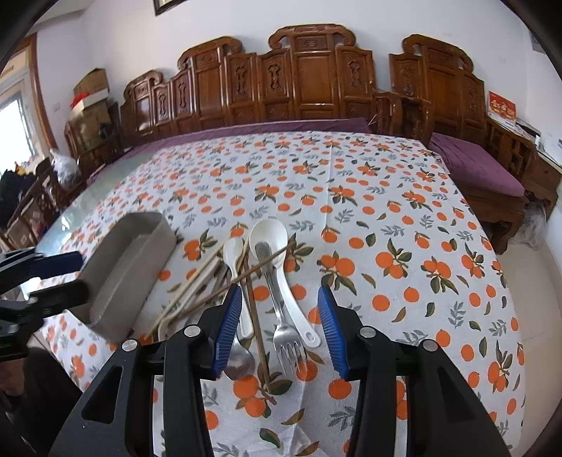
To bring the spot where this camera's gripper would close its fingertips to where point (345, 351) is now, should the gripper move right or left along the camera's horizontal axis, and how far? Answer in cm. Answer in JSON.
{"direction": "right", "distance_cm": 2.2}

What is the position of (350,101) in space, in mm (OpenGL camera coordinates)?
(411, 789, -1036)

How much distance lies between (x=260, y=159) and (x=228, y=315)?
1.580ft

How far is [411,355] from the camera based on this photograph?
62 millimetres

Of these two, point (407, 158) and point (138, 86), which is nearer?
point (407, 158)

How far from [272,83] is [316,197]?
3.744 feet

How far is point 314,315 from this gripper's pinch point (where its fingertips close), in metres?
0.106

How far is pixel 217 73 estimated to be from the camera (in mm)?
1108

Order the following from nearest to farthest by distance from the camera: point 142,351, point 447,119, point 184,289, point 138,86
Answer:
point 142,351 → point 184,289 → point 447,119 → point 138,86

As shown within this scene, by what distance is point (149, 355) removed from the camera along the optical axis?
0.203ft

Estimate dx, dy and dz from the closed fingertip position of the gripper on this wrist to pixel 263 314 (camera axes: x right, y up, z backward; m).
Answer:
(-0.019, -0.048, -0.098)

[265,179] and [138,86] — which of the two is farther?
[138,86]

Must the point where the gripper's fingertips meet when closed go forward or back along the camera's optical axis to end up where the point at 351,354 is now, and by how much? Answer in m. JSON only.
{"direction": "back", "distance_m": 0.064}

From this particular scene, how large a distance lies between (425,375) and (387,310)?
178mm

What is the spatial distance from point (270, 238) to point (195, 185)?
28.6 cm

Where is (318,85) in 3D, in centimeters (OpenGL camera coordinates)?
(22.7, 89.3, -103.6)

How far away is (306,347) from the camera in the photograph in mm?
194

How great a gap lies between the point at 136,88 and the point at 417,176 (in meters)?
2.120

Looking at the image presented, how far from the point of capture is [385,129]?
743mm

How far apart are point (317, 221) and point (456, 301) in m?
0.232

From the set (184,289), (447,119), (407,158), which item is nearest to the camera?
(184,289)

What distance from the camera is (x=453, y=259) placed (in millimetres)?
234

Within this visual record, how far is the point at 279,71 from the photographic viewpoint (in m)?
1.039

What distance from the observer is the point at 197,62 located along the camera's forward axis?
1.071 metres

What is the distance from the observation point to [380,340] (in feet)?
0.225

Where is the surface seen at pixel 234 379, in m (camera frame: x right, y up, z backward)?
(-0.045, -0.139, -0.176)
